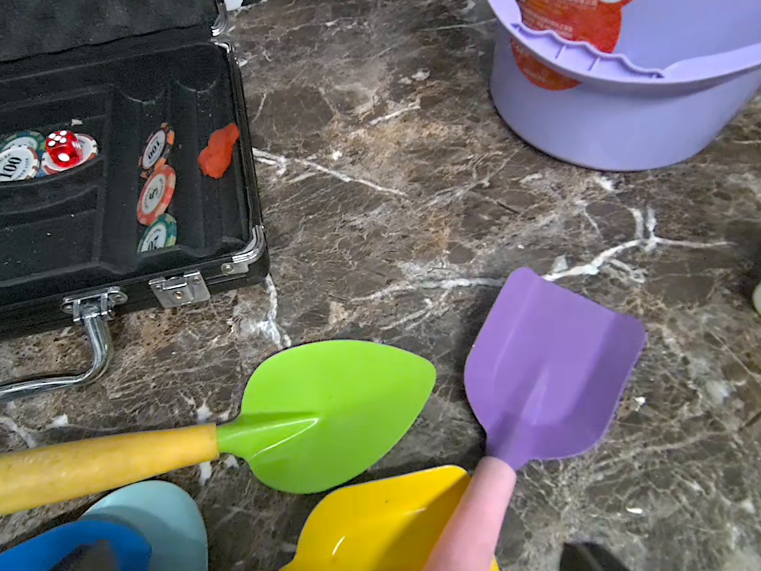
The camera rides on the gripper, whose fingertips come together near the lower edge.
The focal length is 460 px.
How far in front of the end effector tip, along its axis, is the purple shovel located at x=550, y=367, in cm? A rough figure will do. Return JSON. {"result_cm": 14}
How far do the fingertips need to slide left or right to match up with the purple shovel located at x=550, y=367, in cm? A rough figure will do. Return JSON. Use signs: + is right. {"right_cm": 11}
